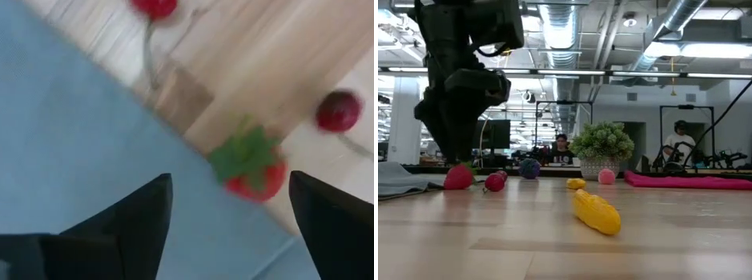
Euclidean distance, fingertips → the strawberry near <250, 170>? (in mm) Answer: about 28 millimetres
